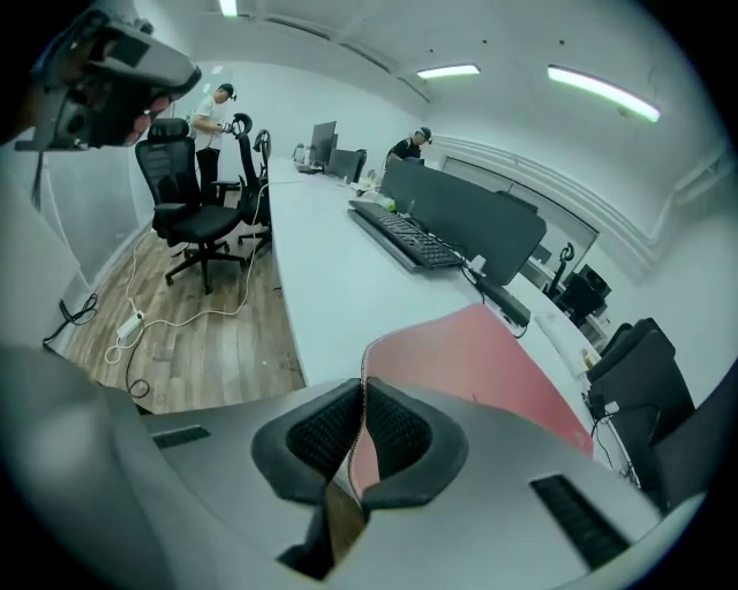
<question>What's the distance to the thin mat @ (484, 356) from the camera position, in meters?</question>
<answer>0.241</answer>
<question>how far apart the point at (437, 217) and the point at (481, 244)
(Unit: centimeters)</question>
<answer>21.3</answer>
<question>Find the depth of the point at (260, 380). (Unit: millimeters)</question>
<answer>736</answer>
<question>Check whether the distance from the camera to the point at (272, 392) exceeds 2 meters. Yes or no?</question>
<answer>No</answer>
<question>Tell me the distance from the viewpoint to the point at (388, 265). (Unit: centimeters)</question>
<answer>38.1</answer>
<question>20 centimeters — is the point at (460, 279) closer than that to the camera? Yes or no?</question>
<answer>No</answer>
